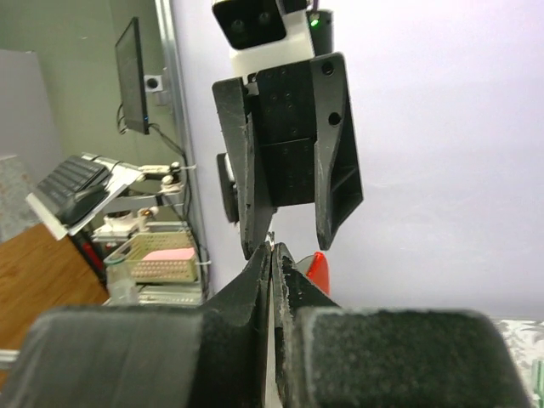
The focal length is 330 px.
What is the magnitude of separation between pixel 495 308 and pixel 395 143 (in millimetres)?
504

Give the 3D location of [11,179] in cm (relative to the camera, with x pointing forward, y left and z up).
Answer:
(200.4, 160.6, 17.1)

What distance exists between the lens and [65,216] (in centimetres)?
60.9

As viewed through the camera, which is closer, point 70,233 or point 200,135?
point 70,233

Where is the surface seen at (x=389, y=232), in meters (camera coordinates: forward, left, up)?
(0.815, -0.281, -0.060)

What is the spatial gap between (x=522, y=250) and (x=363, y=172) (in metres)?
0.422

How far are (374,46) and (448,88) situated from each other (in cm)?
18.0

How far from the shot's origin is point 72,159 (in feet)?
2.939

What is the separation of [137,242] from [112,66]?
5.673 feet

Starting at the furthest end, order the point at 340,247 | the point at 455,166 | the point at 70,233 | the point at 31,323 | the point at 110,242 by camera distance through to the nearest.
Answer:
the point at 31,323, the point at 110,242, the point at 340,247, the point at 455,166, the point at 70,233

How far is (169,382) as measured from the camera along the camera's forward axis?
1.18 inches

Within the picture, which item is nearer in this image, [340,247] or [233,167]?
[233,167]

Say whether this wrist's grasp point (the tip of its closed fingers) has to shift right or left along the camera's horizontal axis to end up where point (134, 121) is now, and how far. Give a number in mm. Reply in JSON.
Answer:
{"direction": "left", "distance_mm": 296}

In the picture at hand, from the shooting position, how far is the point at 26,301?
5.958ft

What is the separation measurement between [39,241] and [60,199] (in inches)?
65.58

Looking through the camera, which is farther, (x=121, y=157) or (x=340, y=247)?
(x=121, y=157)

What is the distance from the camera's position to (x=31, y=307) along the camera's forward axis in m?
1.841

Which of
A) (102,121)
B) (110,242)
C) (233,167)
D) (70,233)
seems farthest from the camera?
(102,121)

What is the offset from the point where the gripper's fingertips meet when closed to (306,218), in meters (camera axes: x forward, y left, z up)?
(0.683, -0.079, -0.007)

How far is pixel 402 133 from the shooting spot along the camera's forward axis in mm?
738

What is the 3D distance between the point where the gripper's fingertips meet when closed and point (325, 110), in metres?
0.104

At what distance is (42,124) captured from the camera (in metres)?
2.324

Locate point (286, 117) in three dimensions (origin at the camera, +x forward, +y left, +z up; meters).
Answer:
(0.235, -0.008, 0.064)

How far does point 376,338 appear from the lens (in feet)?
0.106

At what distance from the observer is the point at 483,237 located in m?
0.785

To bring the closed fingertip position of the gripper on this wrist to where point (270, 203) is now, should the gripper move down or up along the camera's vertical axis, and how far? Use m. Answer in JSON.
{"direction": "up", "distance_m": 0.022}

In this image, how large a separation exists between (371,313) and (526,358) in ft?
2.768
